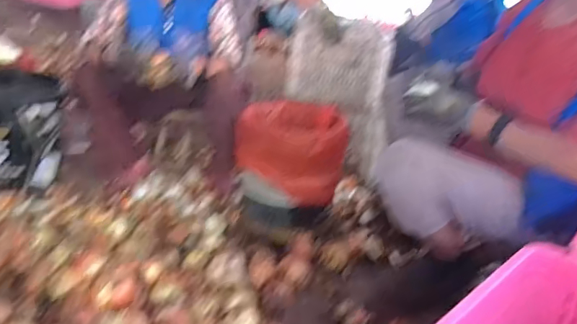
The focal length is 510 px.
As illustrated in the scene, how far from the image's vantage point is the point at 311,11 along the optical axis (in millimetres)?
1933

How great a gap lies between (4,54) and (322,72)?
3.809 feet

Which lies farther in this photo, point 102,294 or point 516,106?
point 516,106

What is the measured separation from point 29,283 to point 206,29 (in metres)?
0.97

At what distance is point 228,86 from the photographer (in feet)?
5.36

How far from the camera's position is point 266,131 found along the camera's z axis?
142.6 centimetres

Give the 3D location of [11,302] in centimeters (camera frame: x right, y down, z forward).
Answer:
(-61.3, 31.0, 112.0)

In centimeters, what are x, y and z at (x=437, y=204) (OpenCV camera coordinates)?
(31.1, 8.8, 105.7)

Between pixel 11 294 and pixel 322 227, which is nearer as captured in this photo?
pixel 11 294

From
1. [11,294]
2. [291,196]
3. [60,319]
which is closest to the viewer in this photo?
[60,319]

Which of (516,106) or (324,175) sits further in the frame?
(324,175)

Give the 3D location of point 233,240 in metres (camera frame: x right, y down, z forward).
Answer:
(-0.159, 0.228, 1.461)

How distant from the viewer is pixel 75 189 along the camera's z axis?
5.319ft

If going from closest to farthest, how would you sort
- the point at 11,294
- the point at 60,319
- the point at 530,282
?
the point at 530,282
the point at 60,319
the point at 11,294

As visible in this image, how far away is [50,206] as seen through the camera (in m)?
1.51

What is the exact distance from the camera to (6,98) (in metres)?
1.49

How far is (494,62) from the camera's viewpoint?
1193 millimetres

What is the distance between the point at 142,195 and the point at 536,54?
1.17 meters

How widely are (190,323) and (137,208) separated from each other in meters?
0.58

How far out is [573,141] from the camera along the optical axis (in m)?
1.06

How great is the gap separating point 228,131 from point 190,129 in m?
0.43

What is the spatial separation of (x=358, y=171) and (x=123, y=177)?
856 mm

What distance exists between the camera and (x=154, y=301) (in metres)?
1.09
